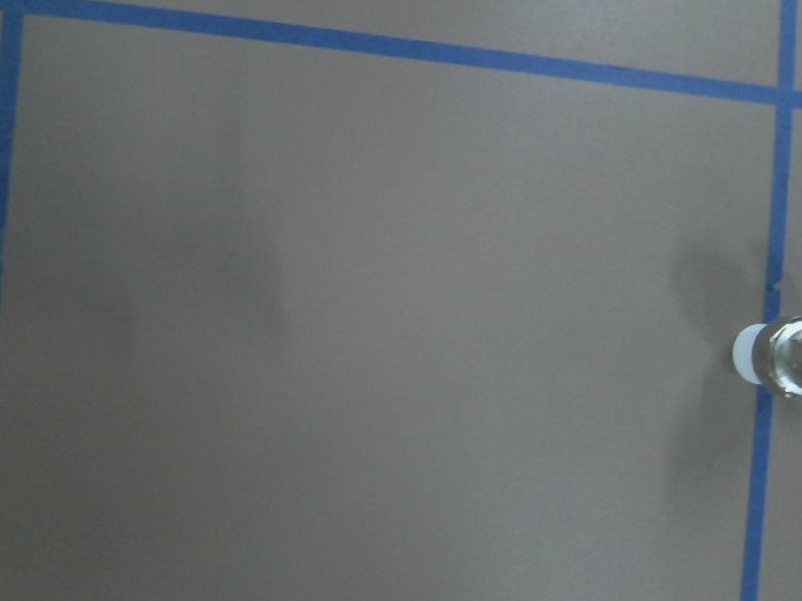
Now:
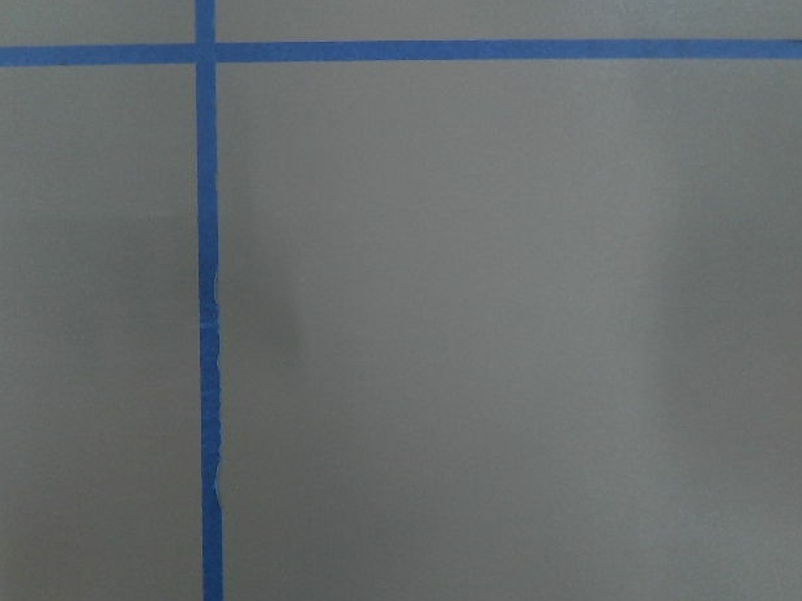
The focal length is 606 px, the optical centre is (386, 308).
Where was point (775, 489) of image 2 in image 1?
[547, 494]
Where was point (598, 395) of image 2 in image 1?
[385, 389]
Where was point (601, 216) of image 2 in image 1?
[404, 214]
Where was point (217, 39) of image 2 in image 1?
out of view
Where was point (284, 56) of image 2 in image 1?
[97, 16]
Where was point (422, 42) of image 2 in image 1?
[242, 19]
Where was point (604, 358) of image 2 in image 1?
[393, 354]
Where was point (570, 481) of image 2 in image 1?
[348, 471]
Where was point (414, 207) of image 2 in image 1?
[218, 184]
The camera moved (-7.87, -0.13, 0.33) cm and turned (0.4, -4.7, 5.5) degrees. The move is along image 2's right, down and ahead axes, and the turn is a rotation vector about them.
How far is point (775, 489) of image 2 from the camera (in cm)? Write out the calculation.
In image 1: (547, 494)
Lens distortion: small
Corrected for the turn = (547, 494) rotated by (-0.4, 4.7, -5.5) degrees = (620, 485)
Disparity in x = 620 − 775 = -155 px
Pixels from centre = 620 − 386 = 234 px
Depth = (focal length × move right − pixels from centre × move ahead) / disparity = (606 × (-7.87) − 234 × 0.33) / (-155) = (-4769.22 − 77.22) / (-155) = -4846.44 / (-155) = 31.3 cm
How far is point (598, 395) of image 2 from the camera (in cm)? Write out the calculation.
In image 1: (385, 389)
Lens distortion: small
Corrected for the turn = (385, 389) rotated by (-0.4, 4.7, -5.5) degrees = (443, 391)
Disparity in x = 443 − 598 = -155 px
Pixels from centre = 443 − 386 = 57 px
Depth = (focal length × move right − pixels from centre × move ahead) / disparity = (606 × (-7.87) − 57 × 0.33) / (-155) = (-4769.22 − 18.81) / (-155) = -4788.03 / (-155) = 30.9 cm
